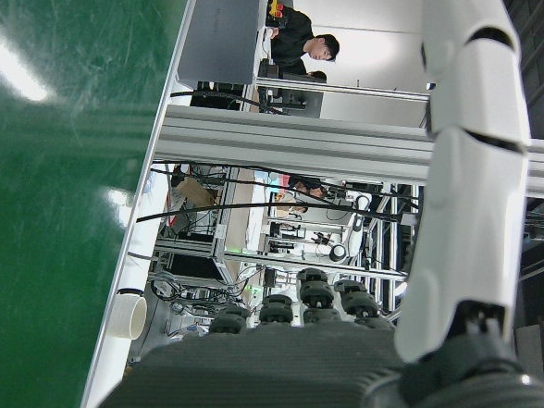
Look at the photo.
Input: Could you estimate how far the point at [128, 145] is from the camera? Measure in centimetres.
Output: Around 28.8 centimetres.
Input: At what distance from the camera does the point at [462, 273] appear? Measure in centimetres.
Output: 6.9 centimetres or so.
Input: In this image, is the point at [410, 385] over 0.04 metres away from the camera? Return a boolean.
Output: true
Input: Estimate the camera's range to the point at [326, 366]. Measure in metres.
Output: I'd estimate 0.081 metres.
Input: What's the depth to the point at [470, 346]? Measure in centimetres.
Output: That's 6.5 centimetres.
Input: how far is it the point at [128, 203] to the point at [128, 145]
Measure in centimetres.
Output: About 3.9 centimetres, straight-line.
